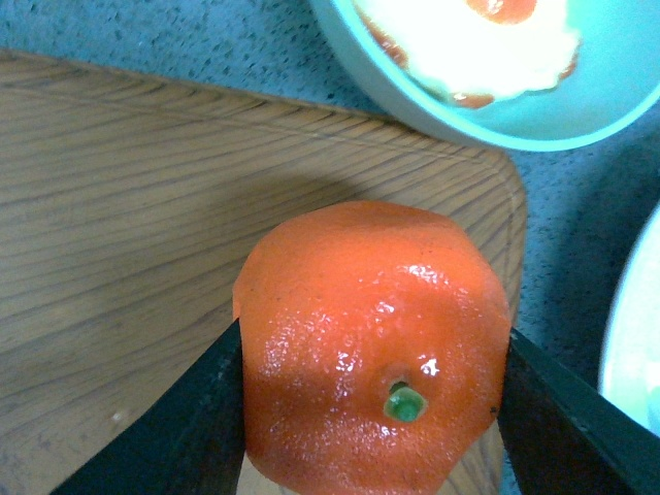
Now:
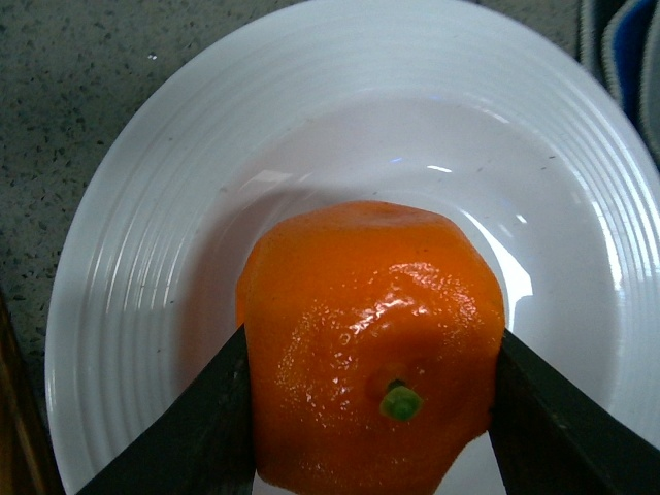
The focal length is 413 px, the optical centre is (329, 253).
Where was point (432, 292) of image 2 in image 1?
moved
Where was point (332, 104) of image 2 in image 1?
out of view
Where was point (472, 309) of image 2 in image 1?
moved
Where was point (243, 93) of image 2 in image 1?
out of view
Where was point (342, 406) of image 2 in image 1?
moved
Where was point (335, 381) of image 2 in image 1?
moved
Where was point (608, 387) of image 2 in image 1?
out of view
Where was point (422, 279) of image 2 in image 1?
moved
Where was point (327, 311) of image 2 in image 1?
moved
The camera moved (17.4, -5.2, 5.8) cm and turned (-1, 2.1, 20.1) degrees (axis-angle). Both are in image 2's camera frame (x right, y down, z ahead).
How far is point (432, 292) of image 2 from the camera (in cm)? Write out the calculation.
In image 1: it moved, so can't triangulate
Estimated depth ≈ 7.8 cm
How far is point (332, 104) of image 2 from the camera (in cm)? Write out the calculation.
In image 1: out of view, so can't triangulate
Estimated depth ≈ 13.3 cm
